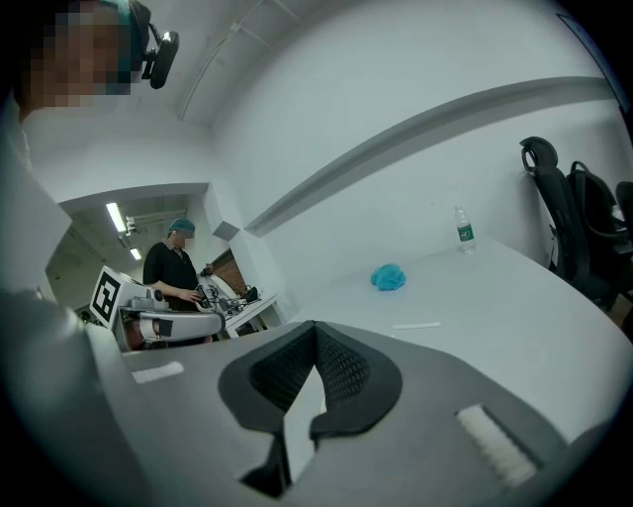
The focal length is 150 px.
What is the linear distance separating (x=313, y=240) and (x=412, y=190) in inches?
32.92

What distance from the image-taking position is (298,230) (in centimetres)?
133.2

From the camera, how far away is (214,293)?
1.077m

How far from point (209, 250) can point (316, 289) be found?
2.237 m

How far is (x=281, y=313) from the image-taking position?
155.4cm

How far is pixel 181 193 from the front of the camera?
1.293 meters

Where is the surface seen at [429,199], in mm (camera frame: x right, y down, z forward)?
(684, -311, 759)

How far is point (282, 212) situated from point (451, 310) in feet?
4.524

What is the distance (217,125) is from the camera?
1.399m

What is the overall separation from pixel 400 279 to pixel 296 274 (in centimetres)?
107.2

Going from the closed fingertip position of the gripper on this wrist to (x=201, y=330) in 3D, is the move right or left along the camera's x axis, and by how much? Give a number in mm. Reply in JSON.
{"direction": "left", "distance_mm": 123}

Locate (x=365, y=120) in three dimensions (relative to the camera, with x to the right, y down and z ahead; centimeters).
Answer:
(28.3, -76.4, 69.1)

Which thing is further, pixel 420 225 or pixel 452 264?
pixel 420 225

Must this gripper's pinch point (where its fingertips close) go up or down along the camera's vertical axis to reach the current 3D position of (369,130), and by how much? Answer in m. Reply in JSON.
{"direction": "up", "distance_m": 0.747}

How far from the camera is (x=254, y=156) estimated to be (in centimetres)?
120.0

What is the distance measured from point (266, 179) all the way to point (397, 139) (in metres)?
1.042

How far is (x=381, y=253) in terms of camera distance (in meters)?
1.000

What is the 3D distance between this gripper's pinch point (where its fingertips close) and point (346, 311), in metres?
0.530

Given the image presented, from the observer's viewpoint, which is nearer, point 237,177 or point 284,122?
point 284,122

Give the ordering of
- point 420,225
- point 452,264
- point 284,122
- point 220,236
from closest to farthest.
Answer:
point 452,264 < point 420,225 < point 284,122 < point 220,236

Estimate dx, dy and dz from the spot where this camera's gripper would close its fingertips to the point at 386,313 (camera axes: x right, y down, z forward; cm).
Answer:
(23.9, 15.7, 34.8)

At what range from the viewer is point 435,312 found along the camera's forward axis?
1.116ft

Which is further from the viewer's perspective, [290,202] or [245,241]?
[245,241]

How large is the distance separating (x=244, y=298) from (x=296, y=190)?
1.015 m

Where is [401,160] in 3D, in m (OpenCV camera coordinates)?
(0.525, -0.561, 0.783)

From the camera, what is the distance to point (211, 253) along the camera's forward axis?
237.1 cm

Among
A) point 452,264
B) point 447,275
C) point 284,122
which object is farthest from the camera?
point 284,122
